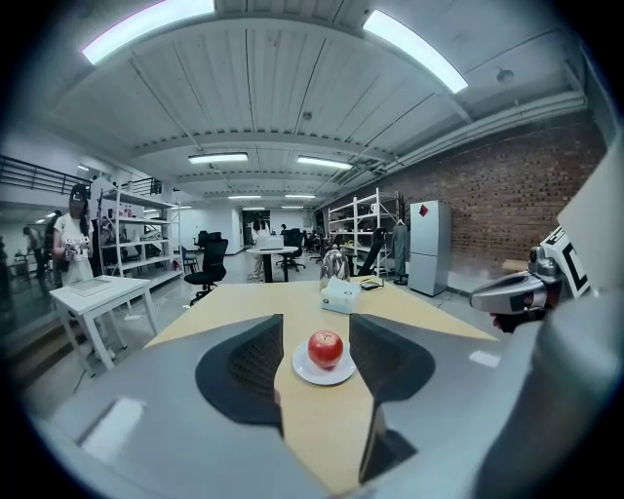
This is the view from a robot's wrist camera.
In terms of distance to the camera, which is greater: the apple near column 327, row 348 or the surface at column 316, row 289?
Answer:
the surface at column 316, row 289
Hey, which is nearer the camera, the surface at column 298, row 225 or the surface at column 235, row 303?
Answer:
the surface at column 235, row 303
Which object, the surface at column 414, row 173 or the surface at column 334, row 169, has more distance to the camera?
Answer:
the surface at column 334, row 169
